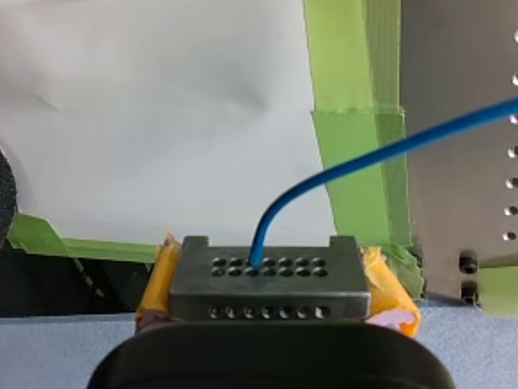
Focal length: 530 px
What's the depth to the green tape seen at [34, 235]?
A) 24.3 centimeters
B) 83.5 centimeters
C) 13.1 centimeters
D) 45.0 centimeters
D) 45.0 centimeters

